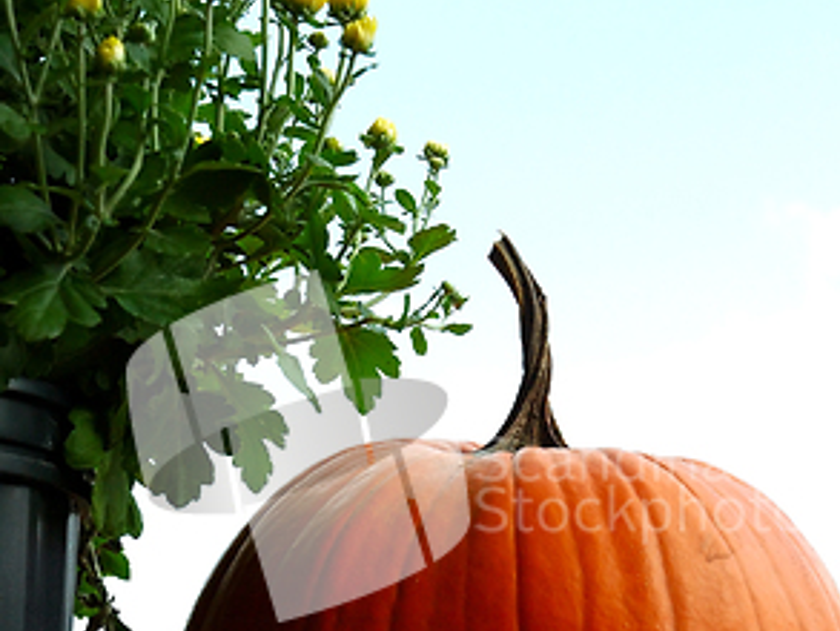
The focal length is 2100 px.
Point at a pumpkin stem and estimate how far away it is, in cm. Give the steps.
Position in the image: (534, 362)
Opposite edges: (508, 239), (531, 446)
Apparent span = sqrt((531 - 508)**2 + (446 - 239)**2) = 208 px
Physical span ~ 9.5 cm
Depth = focal length * physical span / apparent span = 2100 * 9.5 / 208 = 95.9 cm
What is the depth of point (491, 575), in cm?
86.1
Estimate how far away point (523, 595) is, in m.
0.86
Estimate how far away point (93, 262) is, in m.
0.80
